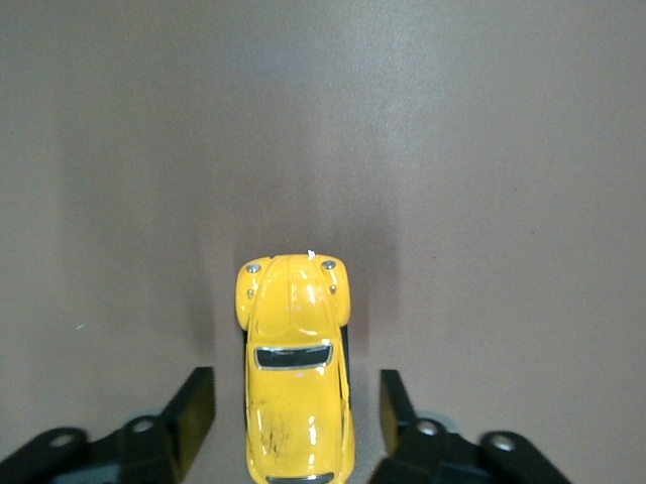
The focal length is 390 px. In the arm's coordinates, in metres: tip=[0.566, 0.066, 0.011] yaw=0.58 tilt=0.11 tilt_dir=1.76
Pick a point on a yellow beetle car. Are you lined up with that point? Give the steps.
Yellow beetle car: at (297, 378)
Where the gripper would land: (299, 385)
Gap right in the image ≈ 0.000 m
Gap up in the image ≈ 0.011 m
Image right, in the arm's axes = (cos(yaw), sin(yaw)) = (cos(0.58), sin(0.58)) = (0.836, 0.548)
Image up, in the arm's axes = (-sin(yaw), cos(yaw)) = (-0.548, 0.836)
Move = gap right × image right + gap up × image up = 0.000 × (0.836, 0.548) + 0.011 × (-0.548, 0.836) = (-0.006, 0.009) m
Target = tip + move = (0.566, 0.066) + (-0.006, 0.009) = (0.560, 0.075) m
Distance to move = √((-0.006)² + 0.009²) = 0.011 m
Lined up (within 0.02 m)? 0.011 < 0.02, so yes
